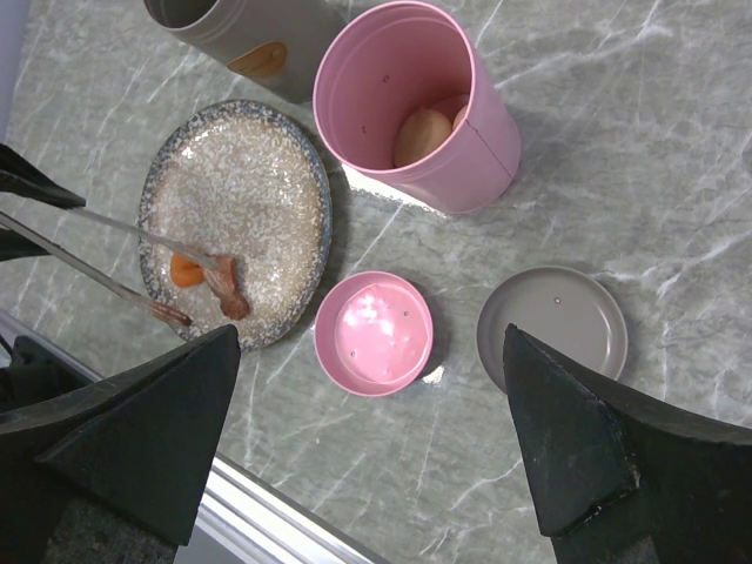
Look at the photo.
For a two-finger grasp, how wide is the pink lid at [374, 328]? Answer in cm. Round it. 11cm
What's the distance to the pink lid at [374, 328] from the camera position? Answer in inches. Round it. 17in
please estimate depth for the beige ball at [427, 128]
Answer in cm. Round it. 38cm
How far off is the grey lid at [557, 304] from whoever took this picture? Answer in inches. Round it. 15in
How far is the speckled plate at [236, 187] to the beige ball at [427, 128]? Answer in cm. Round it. 24cm
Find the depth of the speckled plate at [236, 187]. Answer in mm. 510mm
